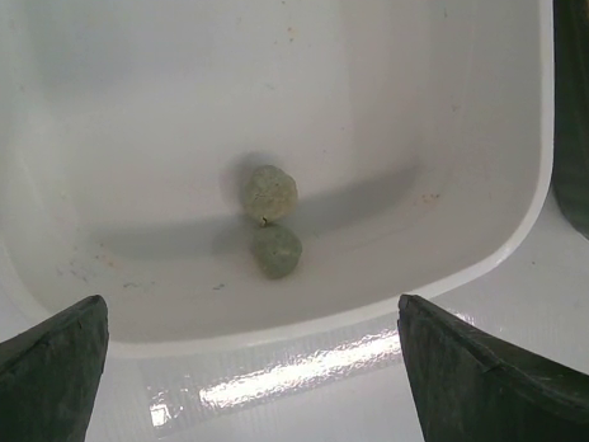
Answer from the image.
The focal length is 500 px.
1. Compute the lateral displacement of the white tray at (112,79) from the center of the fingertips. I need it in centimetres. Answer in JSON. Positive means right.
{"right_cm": -7.6}
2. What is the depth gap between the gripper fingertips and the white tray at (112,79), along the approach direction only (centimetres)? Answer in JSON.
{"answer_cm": 16.0}
